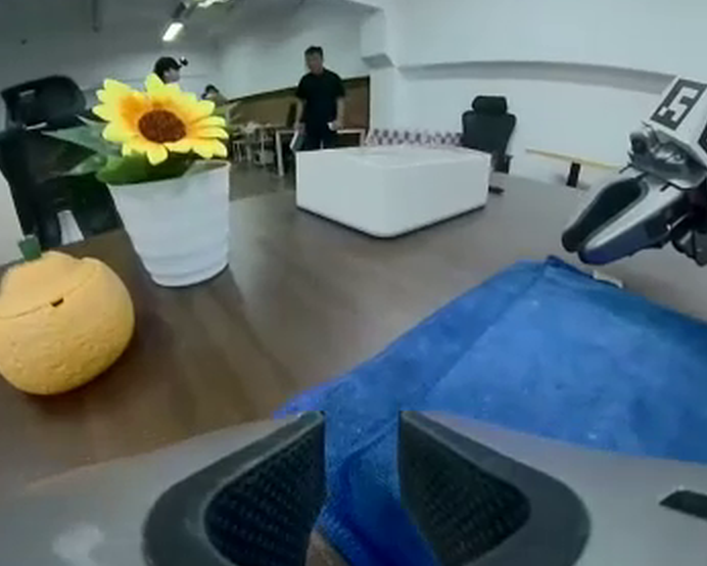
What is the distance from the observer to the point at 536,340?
18.6cm

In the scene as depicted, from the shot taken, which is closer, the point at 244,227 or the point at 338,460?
the point at 338,460

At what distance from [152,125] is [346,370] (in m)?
0.220

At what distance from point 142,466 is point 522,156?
315.5 centimetres

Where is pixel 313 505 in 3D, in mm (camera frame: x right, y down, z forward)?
(-15, 83, 102)

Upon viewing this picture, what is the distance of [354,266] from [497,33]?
3.098 meters

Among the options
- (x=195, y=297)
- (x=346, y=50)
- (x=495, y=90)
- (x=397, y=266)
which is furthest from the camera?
(x=346, y=50)

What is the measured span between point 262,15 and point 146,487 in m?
6.039

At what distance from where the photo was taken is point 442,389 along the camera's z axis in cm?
15.6

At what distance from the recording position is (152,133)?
7.35 inches

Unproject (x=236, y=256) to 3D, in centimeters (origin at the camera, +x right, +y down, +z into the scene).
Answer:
(-12.5, -2.8, 31.7)

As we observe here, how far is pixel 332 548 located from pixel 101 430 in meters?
0.131

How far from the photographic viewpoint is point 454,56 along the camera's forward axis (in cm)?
246.5

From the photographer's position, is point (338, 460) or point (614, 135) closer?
point (338, 460)

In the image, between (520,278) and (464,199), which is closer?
(520,278)

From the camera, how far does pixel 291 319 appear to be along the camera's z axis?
222 millimetres

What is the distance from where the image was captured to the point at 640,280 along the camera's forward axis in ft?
0.847

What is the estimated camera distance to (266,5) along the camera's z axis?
147.18 inches

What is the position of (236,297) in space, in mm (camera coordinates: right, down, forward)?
(-97, 12, 248)

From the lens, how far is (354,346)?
0.197 meters

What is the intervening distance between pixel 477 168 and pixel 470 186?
31mm

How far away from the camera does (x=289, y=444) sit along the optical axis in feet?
0.295

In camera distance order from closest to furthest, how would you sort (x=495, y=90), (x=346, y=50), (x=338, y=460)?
1. (x=338, y=460)
2. (x=495, y=90)
3. (x=346, y=50)
